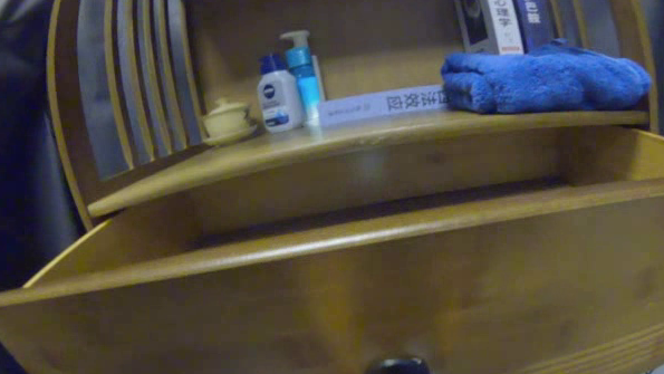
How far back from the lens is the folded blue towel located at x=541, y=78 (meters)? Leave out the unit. 0.241
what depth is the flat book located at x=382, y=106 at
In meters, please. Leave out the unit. 0.440
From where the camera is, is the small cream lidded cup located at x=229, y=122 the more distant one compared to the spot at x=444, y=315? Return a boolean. True
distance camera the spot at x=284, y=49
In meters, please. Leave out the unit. 0.587
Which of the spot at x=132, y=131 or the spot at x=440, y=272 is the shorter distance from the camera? spot at x=440, y=272
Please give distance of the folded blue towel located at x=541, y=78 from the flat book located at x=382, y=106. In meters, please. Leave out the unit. 0.221
